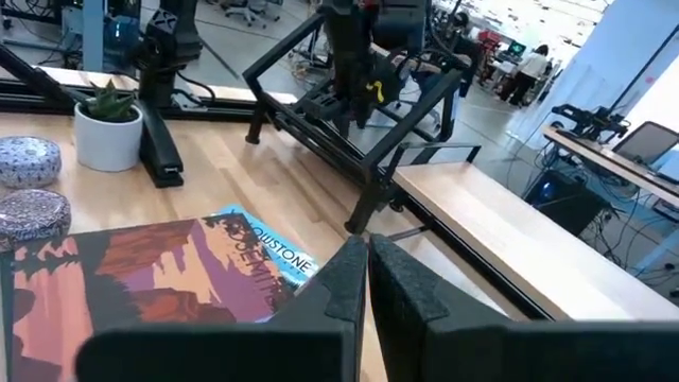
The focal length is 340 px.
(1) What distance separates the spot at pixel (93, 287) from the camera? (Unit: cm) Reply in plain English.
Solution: The estimated depth of the spot at pixel (93, 287) from the camera is 29.1 cm.
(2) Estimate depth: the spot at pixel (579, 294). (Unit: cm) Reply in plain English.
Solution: The camera sees the spot at pixel (579, 294) at a depth of 33.7 cm.
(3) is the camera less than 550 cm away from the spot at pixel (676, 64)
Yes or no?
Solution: yes
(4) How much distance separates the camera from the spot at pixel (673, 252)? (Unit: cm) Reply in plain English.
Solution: From the viewpoint of this photo, the spot at pixel (673, 252) is 277.8 cm away.
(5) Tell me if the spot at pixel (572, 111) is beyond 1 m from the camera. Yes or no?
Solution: yes
